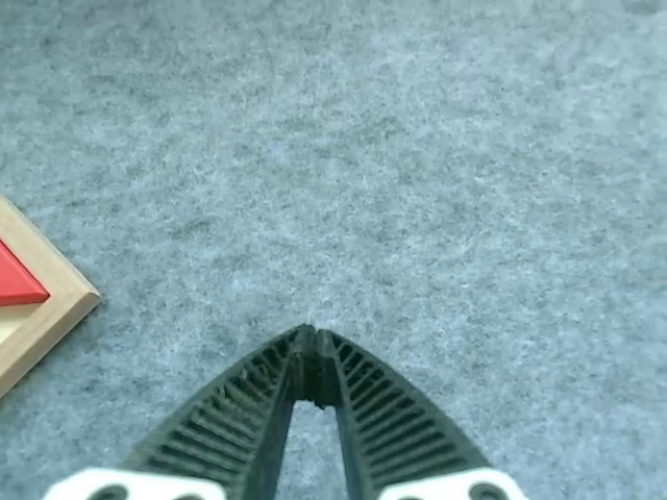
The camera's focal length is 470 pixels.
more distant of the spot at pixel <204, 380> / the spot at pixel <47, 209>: The spot at pixel <47, 209>.
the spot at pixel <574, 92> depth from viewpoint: 18.2 cm.
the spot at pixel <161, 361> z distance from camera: 15.7 cm.
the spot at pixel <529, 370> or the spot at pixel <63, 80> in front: The spot at pixel <529, 370>.
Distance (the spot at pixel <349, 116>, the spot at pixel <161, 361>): 11.4 cm.
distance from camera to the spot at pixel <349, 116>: 18.7 cm.
